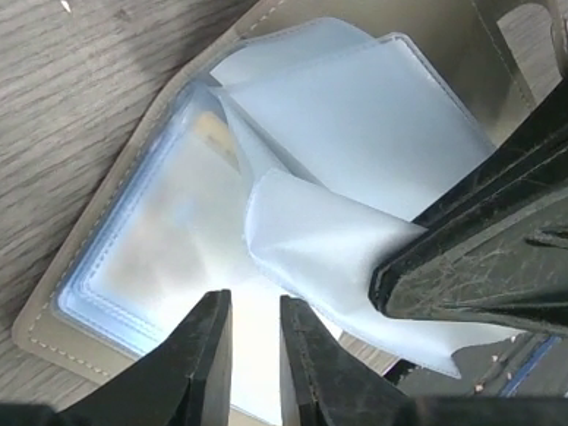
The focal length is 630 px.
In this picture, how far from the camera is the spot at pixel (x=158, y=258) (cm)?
17.1cm
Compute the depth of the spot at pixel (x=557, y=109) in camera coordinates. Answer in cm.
14.7cm
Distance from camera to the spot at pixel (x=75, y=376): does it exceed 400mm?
No
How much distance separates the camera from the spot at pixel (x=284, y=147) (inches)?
6.2in
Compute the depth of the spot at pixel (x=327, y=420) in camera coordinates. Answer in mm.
73mm
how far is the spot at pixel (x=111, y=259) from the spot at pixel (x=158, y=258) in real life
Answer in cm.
1.3cm
